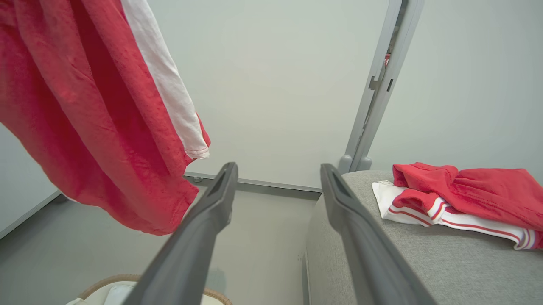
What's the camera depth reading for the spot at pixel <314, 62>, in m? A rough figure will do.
0.60 meters

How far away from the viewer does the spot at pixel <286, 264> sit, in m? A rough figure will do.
0.64 meters

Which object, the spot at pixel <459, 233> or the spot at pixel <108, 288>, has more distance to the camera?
The spot at pixel <108, 288>

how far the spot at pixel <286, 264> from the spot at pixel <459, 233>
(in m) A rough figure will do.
0.46 meters

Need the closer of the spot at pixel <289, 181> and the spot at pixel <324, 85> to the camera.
The spot at pixel <324, 85>

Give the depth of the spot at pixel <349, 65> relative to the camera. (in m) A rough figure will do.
0.59 meters

